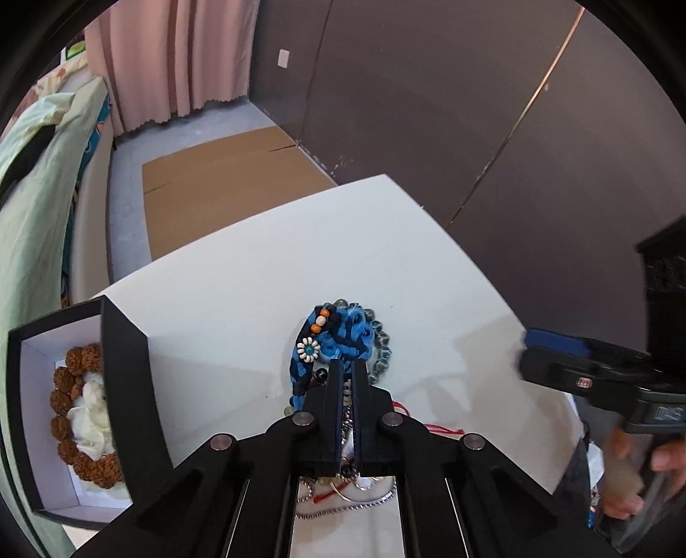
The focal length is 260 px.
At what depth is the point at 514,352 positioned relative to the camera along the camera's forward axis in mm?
195

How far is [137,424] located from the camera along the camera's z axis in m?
0.089

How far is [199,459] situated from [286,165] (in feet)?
3.437

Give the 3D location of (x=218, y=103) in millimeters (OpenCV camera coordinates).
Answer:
(-766, -1186, 1142)

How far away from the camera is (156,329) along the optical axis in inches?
5.68

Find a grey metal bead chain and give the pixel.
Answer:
[383, 349]

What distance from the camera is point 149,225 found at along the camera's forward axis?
669mm

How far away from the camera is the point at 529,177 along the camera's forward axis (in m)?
0.388

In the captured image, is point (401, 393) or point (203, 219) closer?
point (401, 393)

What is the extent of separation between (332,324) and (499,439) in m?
0.157

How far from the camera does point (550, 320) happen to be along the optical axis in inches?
18.36

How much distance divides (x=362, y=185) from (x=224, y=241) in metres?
0.145

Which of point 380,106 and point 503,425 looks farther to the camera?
point 380,106

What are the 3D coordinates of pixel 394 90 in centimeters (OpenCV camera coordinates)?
(13.1, -54.7, 52.9)

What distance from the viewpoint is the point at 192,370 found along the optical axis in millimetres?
140

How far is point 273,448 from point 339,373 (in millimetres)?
47

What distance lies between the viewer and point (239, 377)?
0.146 metres

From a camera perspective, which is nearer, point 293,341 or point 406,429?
point 406,429
